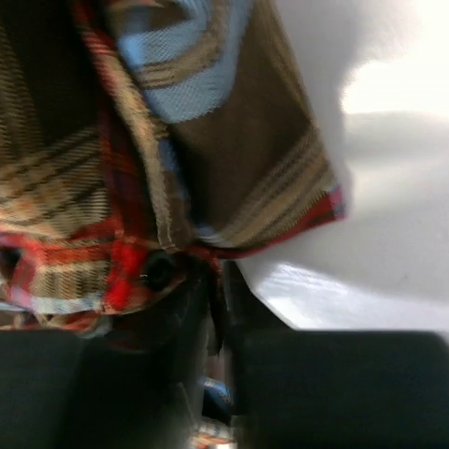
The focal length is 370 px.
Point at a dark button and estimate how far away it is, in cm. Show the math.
Position in the image: (160, 266)
Opposite edges: (149, 288), (167, 254)
Apparent span = sqrt((167 - 149)**2 + (288 - 254)**2) = 38 px
Actual span ~ 1.2 cm
Distance from the camera = focal length * actual span / apparent span = 370 * 1.2 / 38 = 11.7 cm
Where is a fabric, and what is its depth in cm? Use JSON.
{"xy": [102, 135], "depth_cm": 10.4}
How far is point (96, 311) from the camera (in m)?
0.116
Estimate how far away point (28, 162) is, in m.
0.096
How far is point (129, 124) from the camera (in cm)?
10.5
